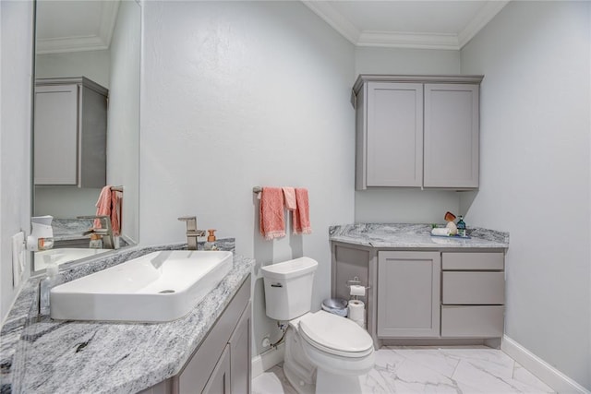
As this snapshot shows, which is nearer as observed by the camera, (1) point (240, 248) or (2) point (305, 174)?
(1) point (240, 248)

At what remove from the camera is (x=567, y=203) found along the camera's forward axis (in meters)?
1.61

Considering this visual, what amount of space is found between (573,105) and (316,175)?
165 cm

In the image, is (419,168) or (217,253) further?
(419,168)

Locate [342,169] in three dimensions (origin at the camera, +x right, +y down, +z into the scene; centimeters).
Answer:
(43, -25, 243)

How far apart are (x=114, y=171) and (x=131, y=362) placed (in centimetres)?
87

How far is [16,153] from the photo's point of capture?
70 centimetres

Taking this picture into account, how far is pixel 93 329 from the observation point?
69cm

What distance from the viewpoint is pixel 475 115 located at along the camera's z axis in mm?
2330

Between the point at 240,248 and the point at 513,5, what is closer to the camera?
the point at 240,248

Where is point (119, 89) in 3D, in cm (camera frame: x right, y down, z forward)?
(-77, -47, 116)

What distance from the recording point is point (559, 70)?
1.68 m

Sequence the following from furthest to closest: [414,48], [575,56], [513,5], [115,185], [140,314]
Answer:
[414,48]
[513,5]
[575,56]
[115,185]
[140,314]

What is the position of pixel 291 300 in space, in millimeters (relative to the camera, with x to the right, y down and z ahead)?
(-27, 674, 1734)

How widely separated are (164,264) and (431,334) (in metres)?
1.98

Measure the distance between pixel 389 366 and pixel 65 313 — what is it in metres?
1.94

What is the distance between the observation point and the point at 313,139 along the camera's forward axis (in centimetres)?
217

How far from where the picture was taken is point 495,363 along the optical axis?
1907 mm

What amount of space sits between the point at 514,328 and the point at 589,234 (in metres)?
0.90

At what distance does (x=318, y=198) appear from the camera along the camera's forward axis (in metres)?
2.20

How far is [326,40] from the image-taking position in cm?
231

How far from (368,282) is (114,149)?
1850 millimetres

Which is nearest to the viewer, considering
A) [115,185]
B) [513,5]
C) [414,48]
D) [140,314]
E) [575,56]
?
[140,314]
